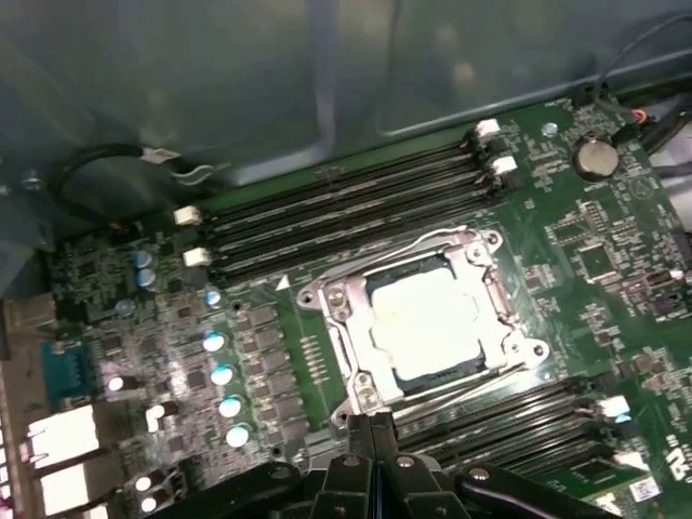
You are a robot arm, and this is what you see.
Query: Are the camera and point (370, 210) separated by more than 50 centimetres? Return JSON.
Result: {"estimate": false}
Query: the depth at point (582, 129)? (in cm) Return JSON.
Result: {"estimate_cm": 22.5}
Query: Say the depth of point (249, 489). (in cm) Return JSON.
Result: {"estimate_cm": 10.0}
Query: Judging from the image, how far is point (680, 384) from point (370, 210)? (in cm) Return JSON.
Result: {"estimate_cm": 16.4}
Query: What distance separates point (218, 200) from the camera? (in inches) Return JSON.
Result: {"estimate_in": 8.3}
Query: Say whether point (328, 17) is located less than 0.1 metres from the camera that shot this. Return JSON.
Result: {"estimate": false}
